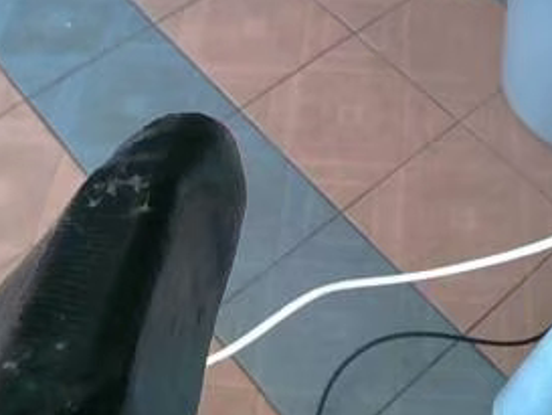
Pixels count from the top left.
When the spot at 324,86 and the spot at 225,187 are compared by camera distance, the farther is the spot at 324,86.
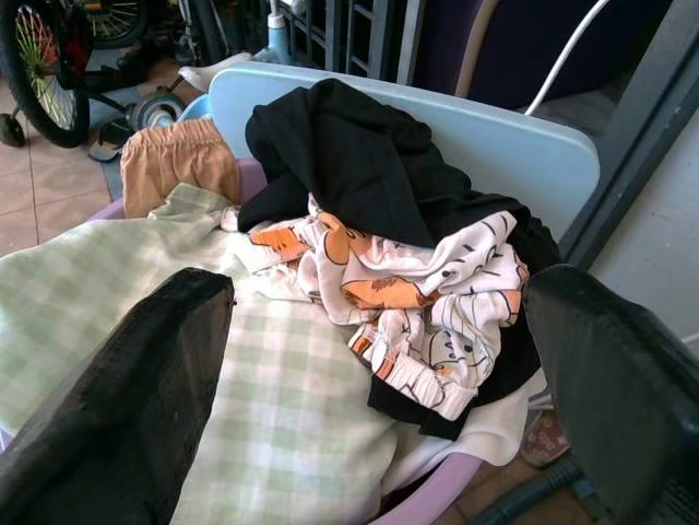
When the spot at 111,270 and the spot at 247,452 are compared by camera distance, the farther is the spot at 111,270.
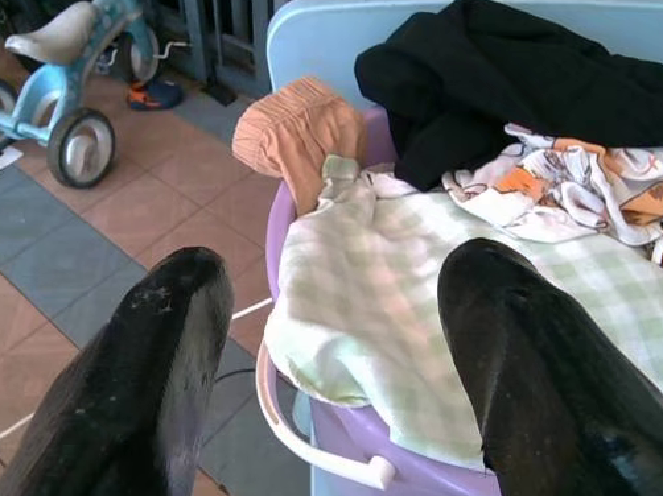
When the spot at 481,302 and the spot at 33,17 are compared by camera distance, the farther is the spot at 33,17.
